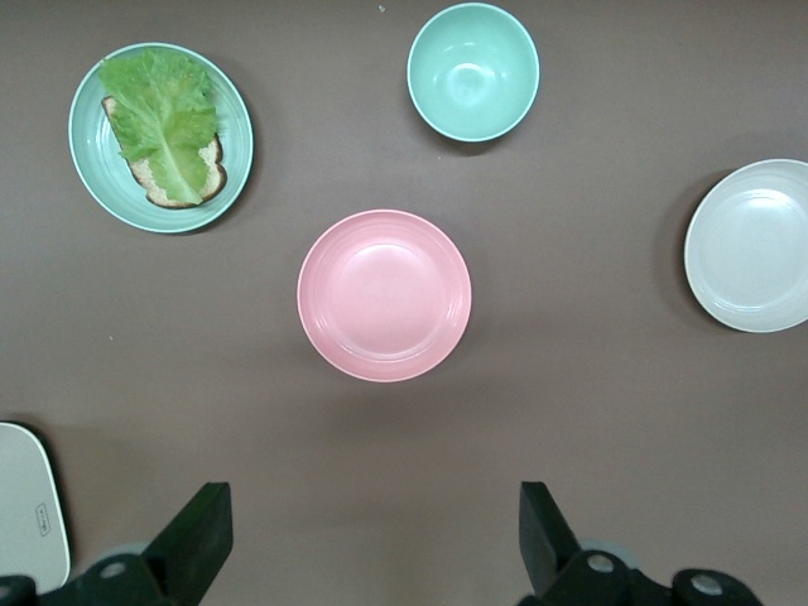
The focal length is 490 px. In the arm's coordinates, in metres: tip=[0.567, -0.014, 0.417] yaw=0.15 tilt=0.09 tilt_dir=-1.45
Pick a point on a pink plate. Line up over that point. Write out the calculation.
Pink plate: pixel (383, 284)
Where the gripper would land: (400, 297)
Error right in the picture ≈ -0.019 m
Error up in the picture ≈ 0.015 m
Picture right, in the arm's axes = (cos(yaw), sin(yaw)) = (cos(0.15), sin(0.15)) = (0.989, 0.149)
Picture up, in the arm's axes = (-sin(yaw), cos(yaw)) = (-0.149, 0.989)
Move = error right * picture right + error up * picture up = -0.019 * (0.989, 0.149) + 0.015 * (-0.149, 0.989) = (-0.021, 0.012) m
Goal = tip + move = (0.567, -0.014) + (-0.021, 0.012) = (0.546, -0.002) m
Length of the move = sqrt((-0.021)^2 + 0.012^2) = 0.024 m
Lined up before the move (within 0.02 m)? 0.024 >= 0.02, so no
